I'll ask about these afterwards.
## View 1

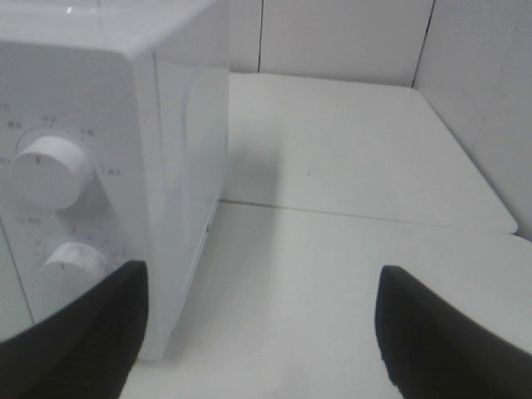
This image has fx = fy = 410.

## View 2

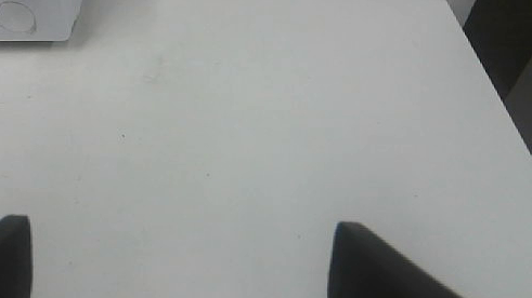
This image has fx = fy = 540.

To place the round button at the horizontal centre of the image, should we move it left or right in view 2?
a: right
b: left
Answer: a
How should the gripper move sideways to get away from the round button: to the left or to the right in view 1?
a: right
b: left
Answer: a
